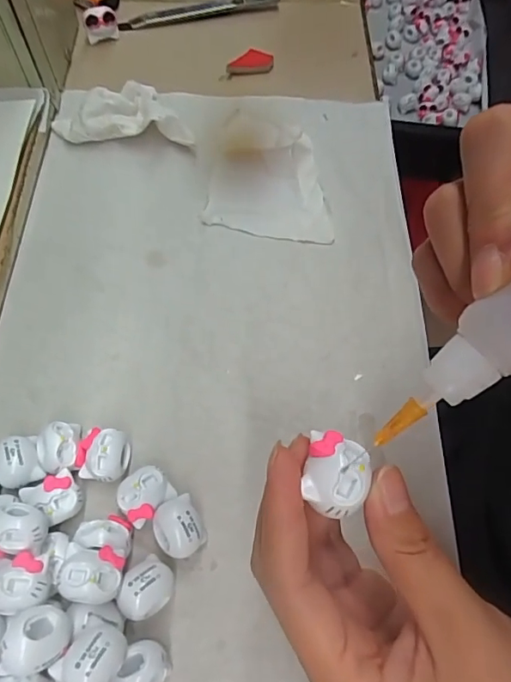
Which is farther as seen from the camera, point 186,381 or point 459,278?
point 186,381

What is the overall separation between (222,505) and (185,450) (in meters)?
0.034

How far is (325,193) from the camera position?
32.1 centimetres

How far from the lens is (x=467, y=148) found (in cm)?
13.7

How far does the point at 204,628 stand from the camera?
20.6cm

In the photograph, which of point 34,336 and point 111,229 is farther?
point 111,229

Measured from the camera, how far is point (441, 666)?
0.430ft

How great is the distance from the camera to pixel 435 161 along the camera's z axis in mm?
640

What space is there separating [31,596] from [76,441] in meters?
0.072

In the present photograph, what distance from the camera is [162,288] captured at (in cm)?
28.8

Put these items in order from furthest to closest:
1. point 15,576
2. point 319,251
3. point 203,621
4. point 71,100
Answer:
point 71,100, point 319,251, point 203,621, point 15,576

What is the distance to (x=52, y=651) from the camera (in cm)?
16.9

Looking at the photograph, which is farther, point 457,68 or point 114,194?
point 457,68

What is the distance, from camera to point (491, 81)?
746 mm

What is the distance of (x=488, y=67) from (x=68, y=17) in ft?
2.025

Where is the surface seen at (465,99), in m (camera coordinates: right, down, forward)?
(0.295, -0.340, 0.716)

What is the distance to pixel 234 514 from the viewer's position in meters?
0.230

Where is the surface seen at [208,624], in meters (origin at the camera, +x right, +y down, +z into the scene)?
(-0.022, 0.128, 0.207)

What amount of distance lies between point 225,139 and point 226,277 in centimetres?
11.0

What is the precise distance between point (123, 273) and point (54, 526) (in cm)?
14.9

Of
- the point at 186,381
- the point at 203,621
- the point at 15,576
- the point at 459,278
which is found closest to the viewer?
the point at 459,278

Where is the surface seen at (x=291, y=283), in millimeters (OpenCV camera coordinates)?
(21, -34, 288)

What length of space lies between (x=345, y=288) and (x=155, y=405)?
0.426 ft
